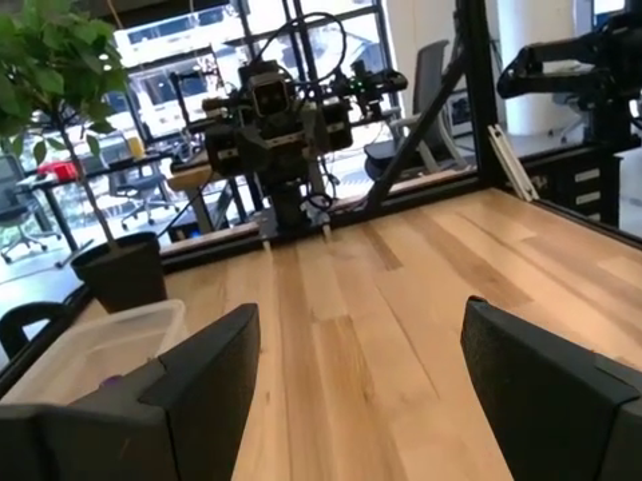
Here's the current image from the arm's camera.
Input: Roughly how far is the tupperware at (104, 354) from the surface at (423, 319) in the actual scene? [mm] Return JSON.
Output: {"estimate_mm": 316}
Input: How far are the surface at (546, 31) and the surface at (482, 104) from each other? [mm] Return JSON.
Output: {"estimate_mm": 3559}
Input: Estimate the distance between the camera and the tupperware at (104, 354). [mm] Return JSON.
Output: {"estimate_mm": 416}
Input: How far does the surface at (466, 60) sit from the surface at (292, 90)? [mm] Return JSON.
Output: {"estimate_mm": 326}
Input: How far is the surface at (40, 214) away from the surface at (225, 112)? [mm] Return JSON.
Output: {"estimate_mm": 3948}
